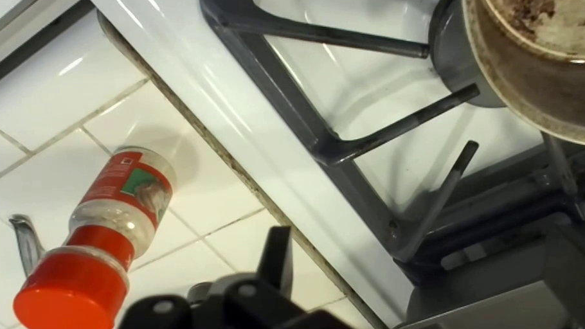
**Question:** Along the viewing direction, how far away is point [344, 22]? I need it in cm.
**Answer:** 27.9 centimeters

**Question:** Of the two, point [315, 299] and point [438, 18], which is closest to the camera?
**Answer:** Point [438, 18]

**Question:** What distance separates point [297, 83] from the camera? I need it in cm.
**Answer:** 29.4 centimeters

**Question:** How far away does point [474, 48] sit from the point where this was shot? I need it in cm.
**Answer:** 17.0 centimeters

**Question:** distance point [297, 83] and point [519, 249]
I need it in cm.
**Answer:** 17.9 centimeters

